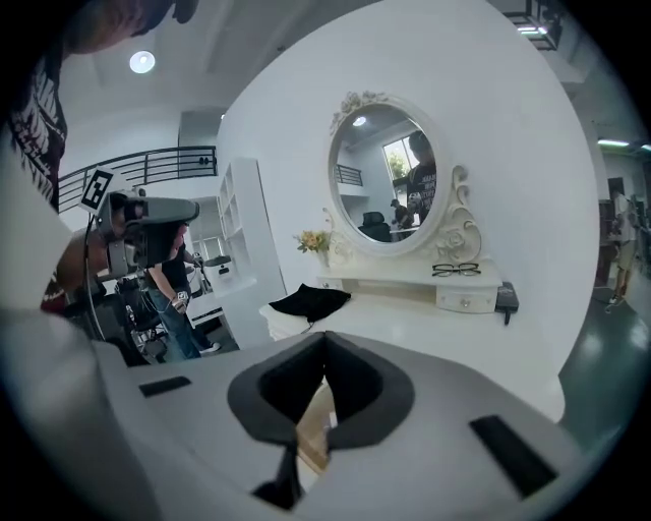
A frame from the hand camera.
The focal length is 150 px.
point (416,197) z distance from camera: 483 mm
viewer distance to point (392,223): 581 mm
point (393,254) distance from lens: 578 mm
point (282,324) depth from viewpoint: 532 mm
